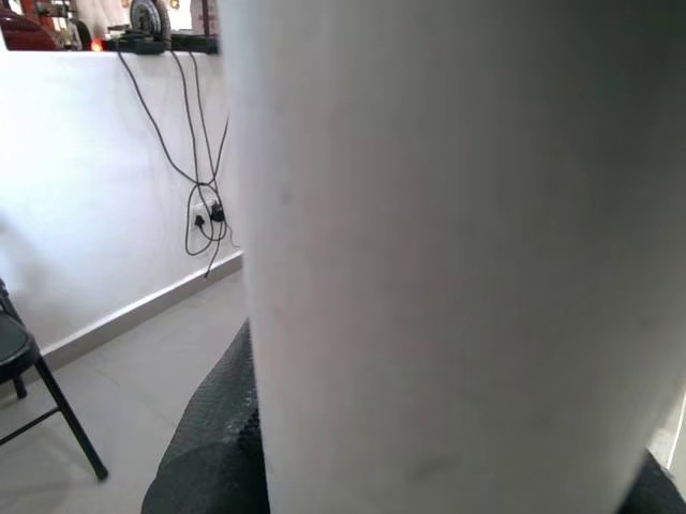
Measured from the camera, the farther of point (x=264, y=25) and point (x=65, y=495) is point (x=65, y=495).
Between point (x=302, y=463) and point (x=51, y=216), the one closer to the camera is point (x=302, y=463).
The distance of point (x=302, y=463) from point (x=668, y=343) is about 5 cm.
